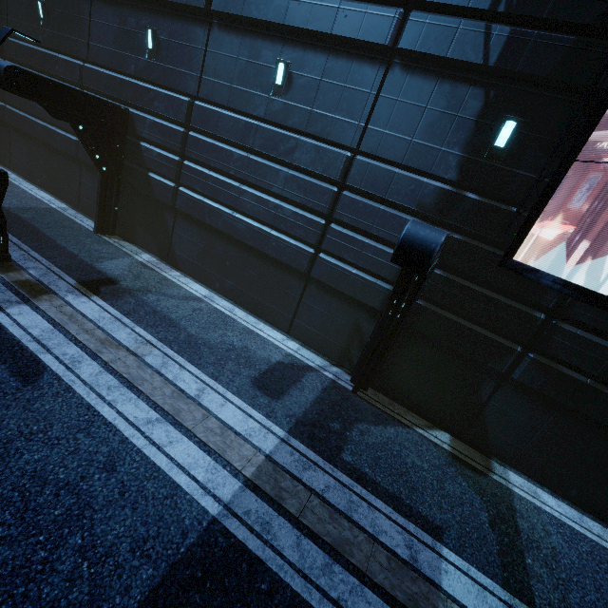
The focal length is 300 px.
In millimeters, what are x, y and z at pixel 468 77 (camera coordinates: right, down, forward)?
(3740, -5141, 6898)

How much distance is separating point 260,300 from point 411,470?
6.74 metres

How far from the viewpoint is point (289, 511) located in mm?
5098

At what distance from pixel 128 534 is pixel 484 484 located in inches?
294

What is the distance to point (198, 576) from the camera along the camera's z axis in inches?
156

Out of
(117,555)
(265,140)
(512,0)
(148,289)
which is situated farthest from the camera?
(148,289)

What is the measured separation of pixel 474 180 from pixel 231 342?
7.61m

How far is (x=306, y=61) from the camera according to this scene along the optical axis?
838cm

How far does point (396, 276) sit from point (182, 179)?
26.9ft

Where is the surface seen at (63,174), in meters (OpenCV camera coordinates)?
(-11.26, -6.06, 14.21)

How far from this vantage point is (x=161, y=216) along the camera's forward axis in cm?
1199

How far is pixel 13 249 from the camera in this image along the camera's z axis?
939cm

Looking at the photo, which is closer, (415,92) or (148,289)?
(415,92)

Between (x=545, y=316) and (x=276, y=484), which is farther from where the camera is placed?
(x=545, y=316)

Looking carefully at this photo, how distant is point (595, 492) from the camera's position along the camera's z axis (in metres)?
7.44

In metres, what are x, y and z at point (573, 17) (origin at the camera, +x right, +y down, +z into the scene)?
(5.18, -5.51, 5.85)

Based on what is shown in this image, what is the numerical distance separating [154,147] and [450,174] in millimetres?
10217

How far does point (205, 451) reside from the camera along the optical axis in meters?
5.59

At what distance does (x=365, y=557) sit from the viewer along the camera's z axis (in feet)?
15.9

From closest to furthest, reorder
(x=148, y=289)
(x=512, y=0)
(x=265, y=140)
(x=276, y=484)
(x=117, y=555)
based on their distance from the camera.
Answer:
(x=117, y=555)
(x=276, y=484)
(x=512, y=0)
(x=265, y=140)
(x=148, y=289)

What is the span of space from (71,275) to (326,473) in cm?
912

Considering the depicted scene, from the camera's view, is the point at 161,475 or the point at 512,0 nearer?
the point at 161,475

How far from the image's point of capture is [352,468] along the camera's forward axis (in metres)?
6.35
